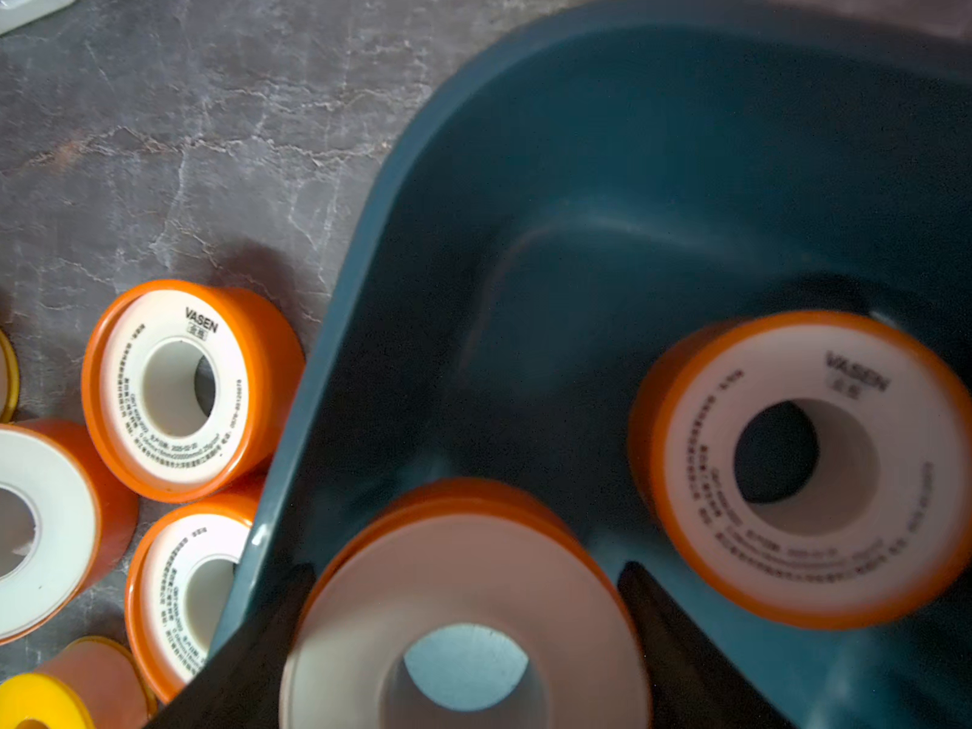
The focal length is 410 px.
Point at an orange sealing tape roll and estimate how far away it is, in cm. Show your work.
Location: (174, 444)
Edge pixels: (148, 496), (219, 288)
Apparent size = √((219 - 148)² + (496 - 288)²) = 220 px
Real size ≈ 7.2 cm
Depth = focal length · real size / apparent size = 410 · 7.2 / 220 = 13.4 cm
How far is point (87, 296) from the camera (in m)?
0.18
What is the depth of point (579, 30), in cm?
7.1
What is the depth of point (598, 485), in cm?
12.5
